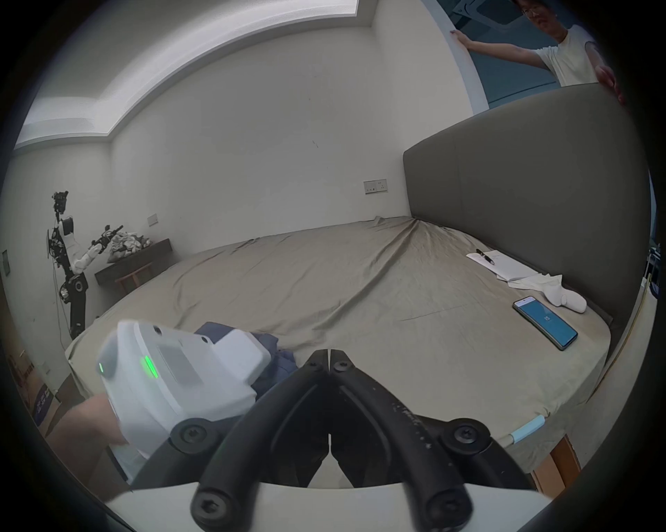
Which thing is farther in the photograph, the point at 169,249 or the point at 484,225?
the point at 169,249

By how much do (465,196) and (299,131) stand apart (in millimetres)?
1212

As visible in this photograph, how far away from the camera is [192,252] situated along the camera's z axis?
1.573m

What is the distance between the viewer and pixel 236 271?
2.771 feet

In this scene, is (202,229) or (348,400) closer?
(348,400)

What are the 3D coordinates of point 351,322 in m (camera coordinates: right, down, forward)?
(0.036, 0.113, 0.388)

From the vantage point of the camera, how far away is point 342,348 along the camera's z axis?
32.2 centimetres

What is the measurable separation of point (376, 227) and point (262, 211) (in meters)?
0.890

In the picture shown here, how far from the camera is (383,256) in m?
0.693

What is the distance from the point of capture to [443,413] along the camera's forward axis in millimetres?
173

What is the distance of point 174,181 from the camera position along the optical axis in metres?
1.313

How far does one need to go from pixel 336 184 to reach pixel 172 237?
65.34 inches

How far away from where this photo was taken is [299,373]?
80 millimetres

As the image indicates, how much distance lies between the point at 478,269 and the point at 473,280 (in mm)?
78

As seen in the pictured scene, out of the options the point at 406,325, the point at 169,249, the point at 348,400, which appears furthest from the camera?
the point at 169,249

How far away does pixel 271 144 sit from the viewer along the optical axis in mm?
1260

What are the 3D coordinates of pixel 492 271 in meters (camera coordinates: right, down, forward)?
(0.452, 0.014, 0.439)

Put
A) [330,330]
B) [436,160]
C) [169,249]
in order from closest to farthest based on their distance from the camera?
[330,330] < [436,160] < [169,249]

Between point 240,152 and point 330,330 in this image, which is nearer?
point 330,330

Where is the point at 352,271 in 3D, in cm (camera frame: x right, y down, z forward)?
(6.3, 1.5, 62.3)

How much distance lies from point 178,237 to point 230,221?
25.78 inches

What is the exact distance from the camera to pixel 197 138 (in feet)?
3.894

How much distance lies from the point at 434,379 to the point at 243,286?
2.097 ft
